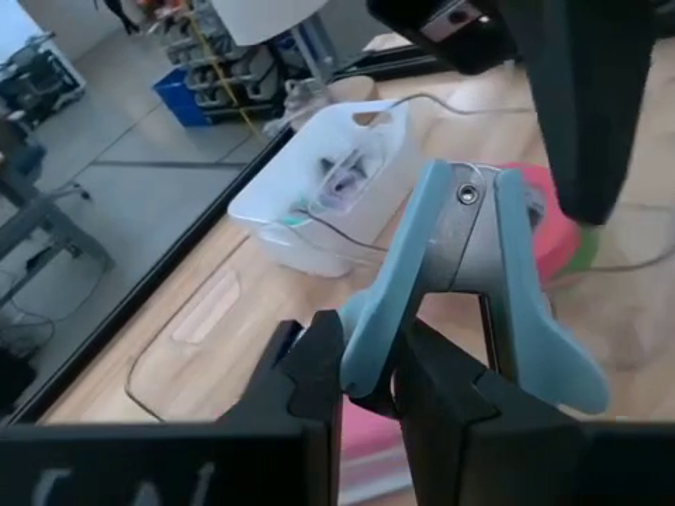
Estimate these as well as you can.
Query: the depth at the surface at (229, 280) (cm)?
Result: It's about 54.5cm away.
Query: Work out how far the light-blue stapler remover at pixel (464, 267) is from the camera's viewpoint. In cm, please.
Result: It's about 9.8cm away.
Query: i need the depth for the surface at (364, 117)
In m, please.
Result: 0.566m or so.
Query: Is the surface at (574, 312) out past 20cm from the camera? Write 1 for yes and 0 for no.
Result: 1
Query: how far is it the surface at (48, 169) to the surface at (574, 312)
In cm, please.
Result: My estimate is 550.4cm.
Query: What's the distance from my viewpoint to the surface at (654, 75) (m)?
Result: Depth: 0.465m.
